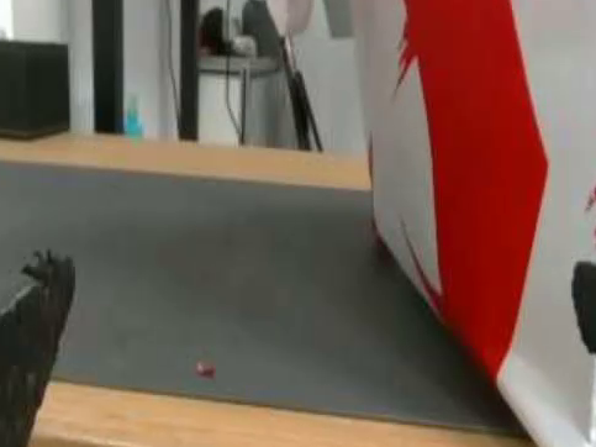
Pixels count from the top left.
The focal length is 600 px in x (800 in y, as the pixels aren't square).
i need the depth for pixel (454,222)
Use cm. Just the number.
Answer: 26.3
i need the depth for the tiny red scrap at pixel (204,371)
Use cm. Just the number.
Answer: 28.5
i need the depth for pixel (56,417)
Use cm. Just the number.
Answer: 24.9
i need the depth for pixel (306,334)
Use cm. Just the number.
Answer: 32.8
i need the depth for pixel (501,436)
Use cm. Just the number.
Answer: 25.7
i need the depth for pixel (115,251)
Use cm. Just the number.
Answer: 42.2
